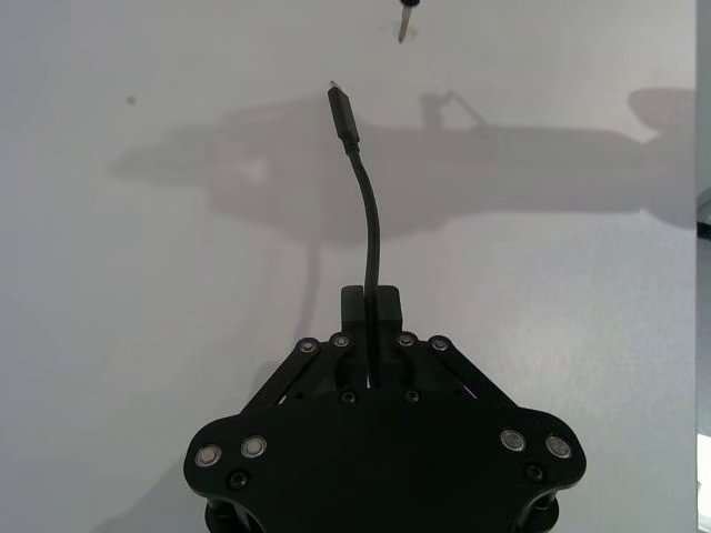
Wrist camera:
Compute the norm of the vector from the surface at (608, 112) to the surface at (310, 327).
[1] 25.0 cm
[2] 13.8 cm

[1]

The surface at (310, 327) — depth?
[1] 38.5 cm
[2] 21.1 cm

[2]

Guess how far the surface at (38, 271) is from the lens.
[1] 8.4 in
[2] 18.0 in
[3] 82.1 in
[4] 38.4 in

[1]

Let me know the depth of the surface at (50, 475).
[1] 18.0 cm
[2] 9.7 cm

[1]

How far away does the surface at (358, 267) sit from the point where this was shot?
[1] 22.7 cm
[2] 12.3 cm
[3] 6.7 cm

[1]

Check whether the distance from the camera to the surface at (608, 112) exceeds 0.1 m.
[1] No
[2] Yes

[2]

